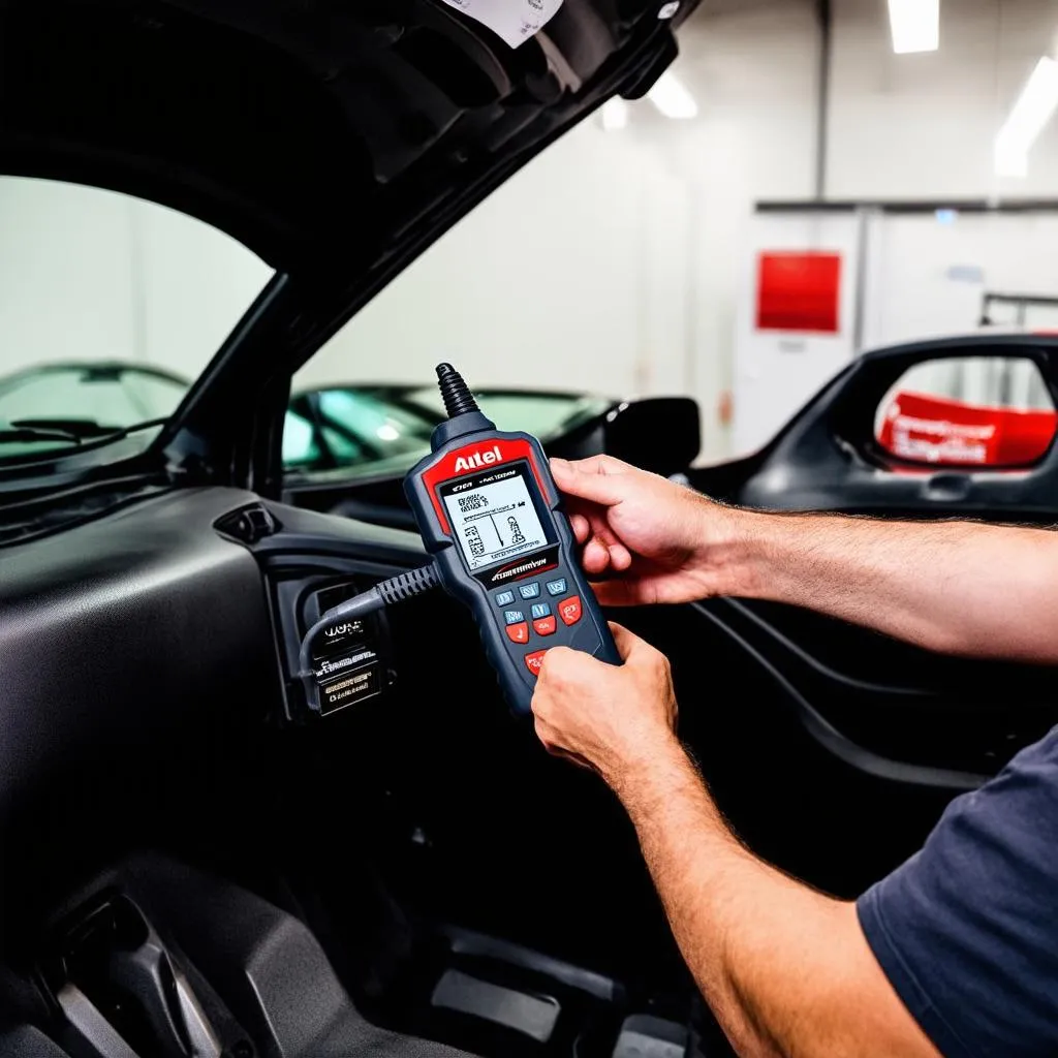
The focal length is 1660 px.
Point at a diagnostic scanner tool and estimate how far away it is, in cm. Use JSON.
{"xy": [502, 541], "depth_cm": 103.3}
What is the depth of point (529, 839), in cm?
139.7
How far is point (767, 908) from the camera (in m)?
0.883
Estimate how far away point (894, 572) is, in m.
1.127
